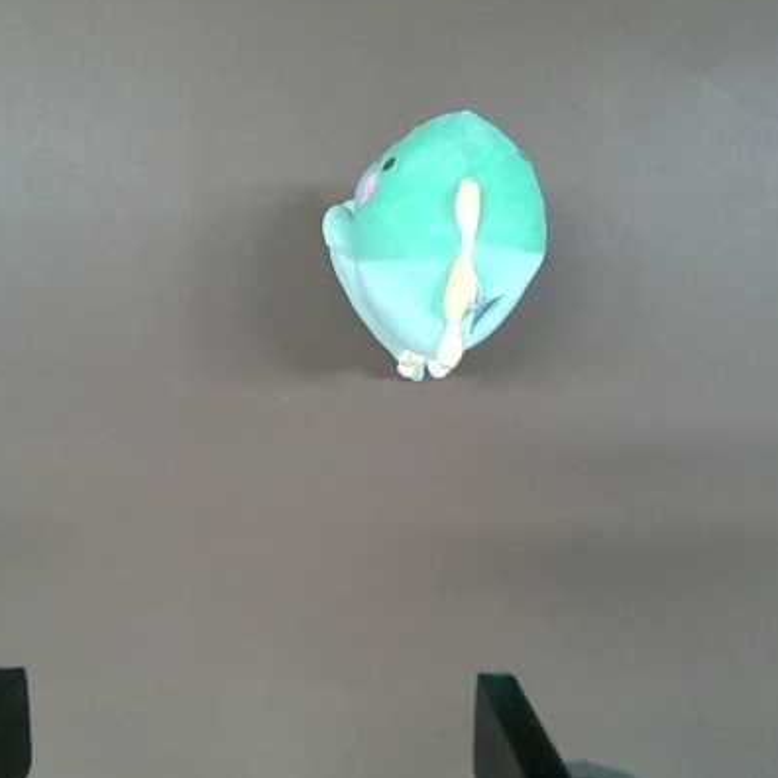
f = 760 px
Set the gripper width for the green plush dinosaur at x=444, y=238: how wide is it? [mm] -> I'd say 128mm.
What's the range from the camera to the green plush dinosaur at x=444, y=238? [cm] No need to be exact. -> Depth: 38cm.
